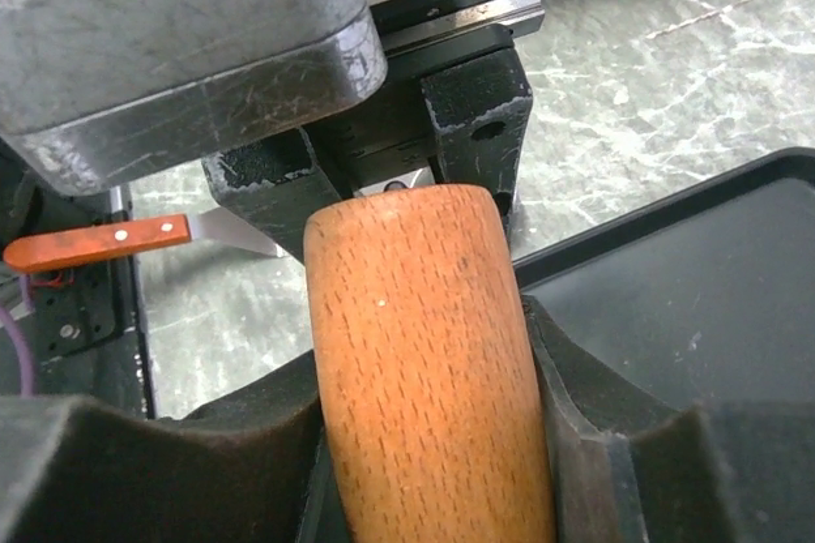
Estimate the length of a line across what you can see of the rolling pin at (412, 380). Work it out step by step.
Physical span ≈ 3.2 cm
Edges: (320, 394), (534, 362)
Span in pixels = √((534 - 320)² + (394 - 362)²) = 216 px
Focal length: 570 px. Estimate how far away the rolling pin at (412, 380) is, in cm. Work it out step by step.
Depth = focal length · physical span / span in pixels = 570 · 3.2 / 216 = 8.4 cm
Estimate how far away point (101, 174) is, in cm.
6.3
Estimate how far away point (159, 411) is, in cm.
43.7
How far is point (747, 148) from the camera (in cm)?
43.9
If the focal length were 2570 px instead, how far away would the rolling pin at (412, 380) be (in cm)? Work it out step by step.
Depth = focal length · physical span / span in pixels = 2570 · 3.2 / 216 = 38.1 cm
